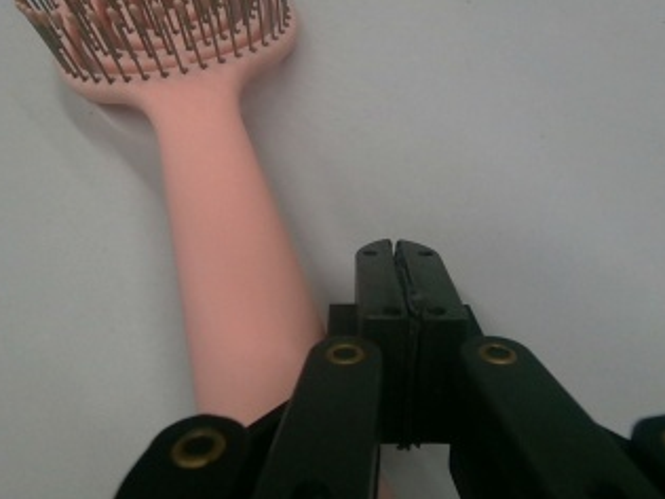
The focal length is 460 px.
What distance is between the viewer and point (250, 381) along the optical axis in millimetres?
81

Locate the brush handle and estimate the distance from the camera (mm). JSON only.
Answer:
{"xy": [218, 261], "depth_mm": 90}

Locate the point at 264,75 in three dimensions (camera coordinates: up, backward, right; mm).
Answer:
(54, -143, -21)

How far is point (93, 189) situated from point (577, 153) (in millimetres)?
138

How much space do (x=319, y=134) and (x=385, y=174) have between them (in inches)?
0.92

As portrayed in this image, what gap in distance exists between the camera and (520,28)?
153 mm

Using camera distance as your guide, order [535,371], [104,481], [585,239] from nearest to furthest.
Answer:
[535,371] → [104,481] → [585,239]

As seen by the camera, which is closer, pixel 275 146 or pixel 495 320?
pixel 495 320

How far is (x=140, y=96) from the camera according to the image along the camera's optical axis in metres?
0.108

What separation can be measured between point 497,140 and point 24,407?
139mm

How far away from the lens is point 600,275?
11.6cm

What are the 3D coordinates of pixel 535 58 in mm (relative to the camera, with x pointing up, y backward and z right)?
(63, -147, 67)

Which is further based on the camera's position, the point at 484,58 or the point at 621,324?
the point at 484,58

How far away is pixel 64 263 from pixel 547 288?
0.124 m

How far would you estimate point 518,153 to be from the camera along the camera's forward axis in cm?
13.2

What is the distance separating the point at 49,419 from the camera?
0.342 ft

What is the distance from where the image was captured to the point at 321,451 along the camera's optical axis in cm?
5.2

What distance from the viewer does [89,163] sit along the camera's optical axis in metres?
0.132
